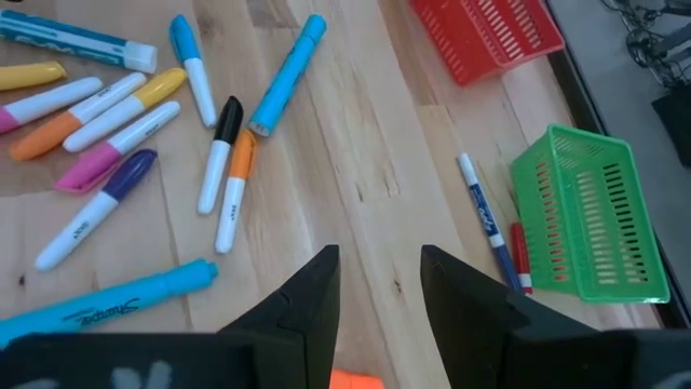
Q1. Where is the light blue marker at x=78, y=313 relative to my fingertips, in my own frame? Reply in plain English.
A1. 152 mm left, 66 mm down and 52 mm forward to reach the light blue marker at x=78, y=313.

Q2. If the hand keeps moving straight where it points, how far until the fingertips are level with the red marker at x=516, y=227? Tell me briefly.
A2. Around 201 mm to go.

Q3. What's the distance between the gripper's fingertips and the green basket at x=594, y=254? Tell me briefly.
A3. It's 348 mm.

Q4. Align with the red marker at x=516, y=227: left or right? Tell me briefly.
A4. Right!

